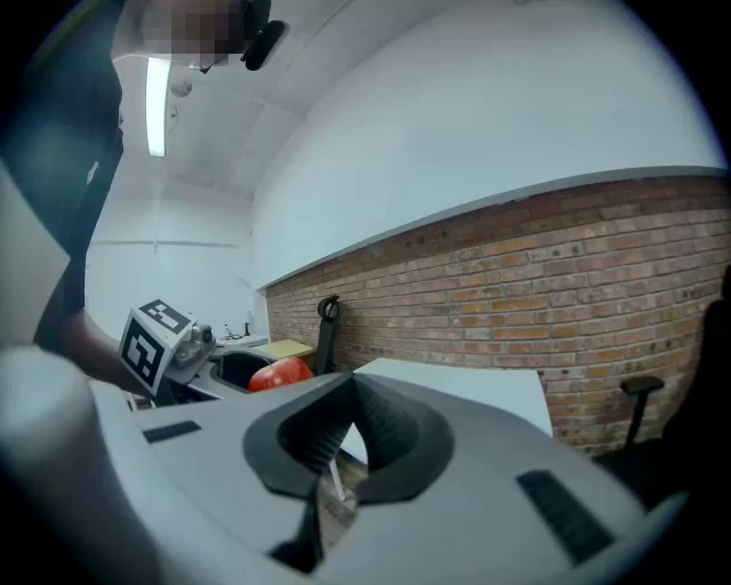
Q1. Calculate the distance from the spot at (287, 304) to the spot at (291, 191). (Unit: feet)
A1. 3.9 feet

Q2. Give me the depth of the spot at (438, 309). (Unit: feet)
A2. 2.5 feet

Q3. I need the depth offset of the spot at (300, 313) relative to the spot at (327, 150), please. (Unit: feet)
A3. 1.8 feet

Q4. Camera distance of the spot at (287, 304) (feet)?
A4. 6.0 feet

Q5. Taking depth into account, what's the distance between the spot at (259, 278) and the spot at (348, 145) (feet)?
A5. 6.2 feet

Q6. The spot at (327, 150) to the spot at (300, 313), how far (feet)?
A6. 4.7 feet

